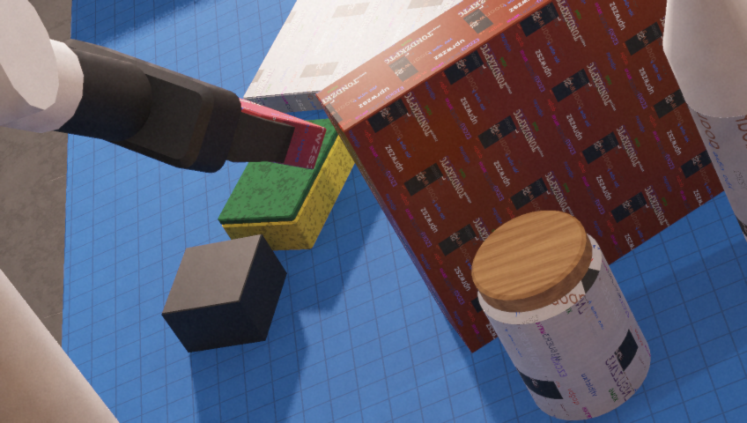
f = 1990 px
> Find the true width of the box at (225, 293). Give it in m.
I'd put it at 0.09 m.
> Please compare the jar at (560, 315) and the sponge at (288, 196) and say which is nearer to the camera.
the jar
> Hey, how wide's the jar at (560, 315)? Give it in m.
Around 0.08 m, I'd say.
